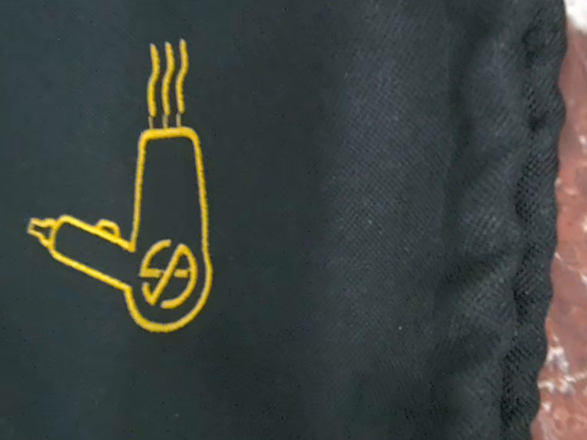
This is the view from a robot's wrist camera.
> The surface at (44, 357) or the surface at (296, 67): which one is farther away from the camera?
surface at (44, 357)
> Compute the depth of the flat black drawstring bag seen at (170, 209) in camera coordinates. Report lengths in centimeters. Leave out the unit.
13.9
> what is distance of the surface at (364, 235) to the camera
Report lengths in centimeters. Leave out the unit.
10.7
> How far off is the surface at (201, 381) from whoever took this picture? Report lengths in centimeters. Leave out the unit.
12.9
